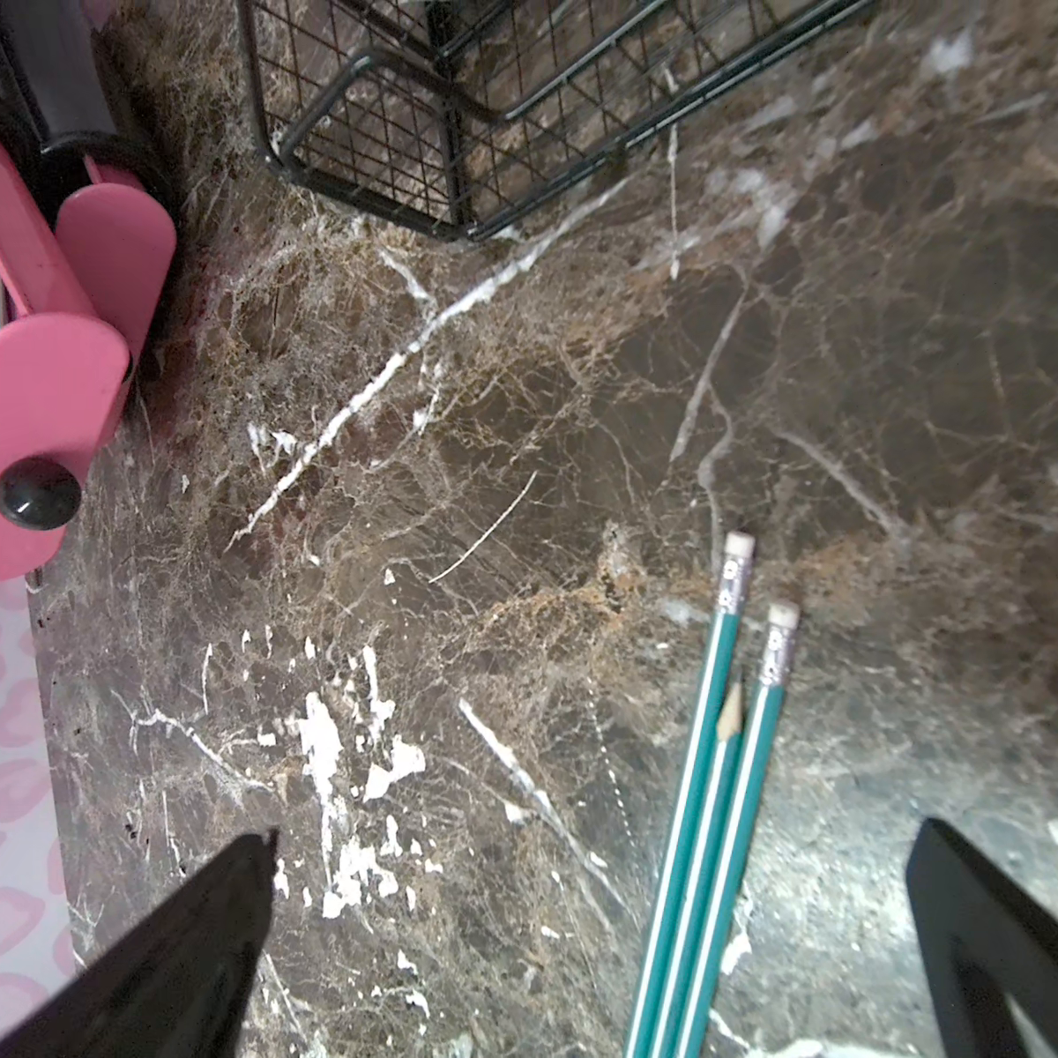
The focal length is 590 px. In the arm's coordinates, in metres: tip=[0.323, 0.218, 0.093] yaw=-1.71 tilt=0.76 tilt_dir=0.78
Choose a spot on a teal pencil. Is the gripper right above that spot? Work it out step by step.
Teal pencil: at (738, 545)
Going straight down, the gripper lands at: (754, 733)
Error right in the image ≈ -0.004 m
Error up in the image ≈ 0.046 m
Image right, in the arm's axes = (cos(yaw), sin(yaw)) = (cos(-1.71), sin(-1.71)) = (-0.139, -0.990)
Image up, in the arm's axes = (-sin(yaw), cos(yaw)) = (0.990, -0.139)
Move = error right × image right + error up × image up = -0.004 × (-0.139, -0.990) + 0.046 × (0.990, -0.139) = (0.046, -0.002) m
Goal = tip + move = (0.323, 0.218) + (0.046, -0.002) = (0.369, 0.216) m
Distance to move = √(0.046² + (-0.002)²) = 0.046 m
Lined up (within 0.02 m)? 0.046 ≥ 0.02, so no
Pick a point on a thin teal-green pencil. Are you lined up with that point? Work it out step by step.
Thin teal-green pencil: at (726, 751)
Going straight down, the gripper lands at: (754, 733)
Error right in the image ≈ -0.007 m
Error up in the image ≈ -0.006 m
Image right, in the arm's axes = (cos(yaw), sin(yaw)) = (cos(-1.71), sin(-1.71)) = (-0.139, -0.990)
Image up, in the arm's axes = (-sin(yaw), cos(yaw)) = (0.990, -0.139)
Move = error right × image right + error up × image up = -0.007 × (-0.139, -0.990) + (-0.006) × (0.990, -0.139) = (-0.005, 0.008) m
Goal = tip + move = (0.323, 0.218) + (-0.005, 0.008) = (0.318, 0.226) m
Distance to move = √((-0.005)² + 0.008²) = 0.009 m
Lined up (within 0.02 m)? 0.009 < 0.02, so yes
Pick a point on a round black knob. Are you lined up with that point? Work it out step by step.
Round black knob: at (39, 494)
Going straight down, the gripper lands at: (754, 733)
Error right in the image ≈ -0.292 m
Error up in the image ≈ 0.059 m
Image right, in the arm's axes = (cos(yaw), sin(yaw)) = (cos(-1.71), sin(-1.71)) = (-0.139, -0.990)
Image up, in the arm's axes = (-sin(yaw), cos(yaw)) = (0.990, -0.139)
Move = error right × image right + error up × image up = -0.292 × (-0.139, -0.990) + 0.059 × (0.990, -0.139) = (0.099, 0.281) m
Goal = tip + move = (0.323, 0.218) + (0.099, 0.281) = (0.422, 0.499) m
Distance to move = √(0.099² + 0.281²) = 0.298 m
Lined up (within 0.02 m)? 0.298 ≥ 0.02, so no
